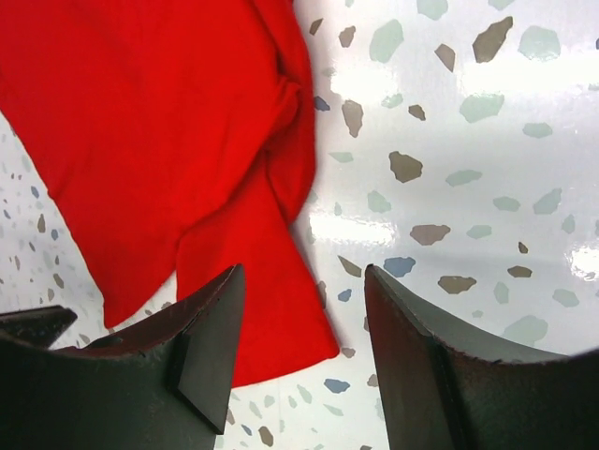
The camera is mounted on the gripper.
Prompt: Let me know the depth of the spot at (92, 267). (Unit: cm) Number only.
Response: 37.1

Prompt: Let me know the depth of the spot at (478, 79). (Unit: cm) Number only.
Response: 17.1

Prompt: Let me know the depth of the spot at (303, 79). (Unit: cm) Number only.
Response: 19.9

